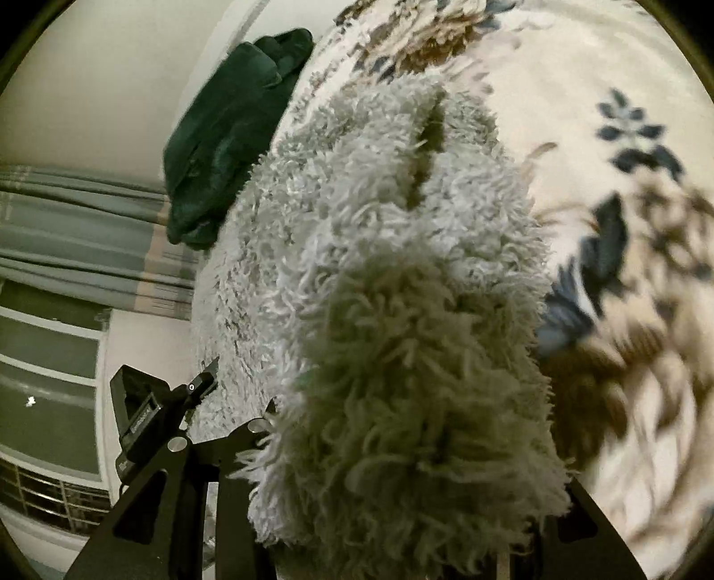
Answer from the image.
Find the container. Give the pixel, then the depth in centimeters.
no container in this image
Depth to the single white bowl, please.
not in this picture
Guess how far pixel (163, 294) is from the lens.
approximately 120.1 cm
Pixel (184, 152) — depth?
approximately 54.1 cm
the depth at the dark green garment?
approximately 52.3 cm
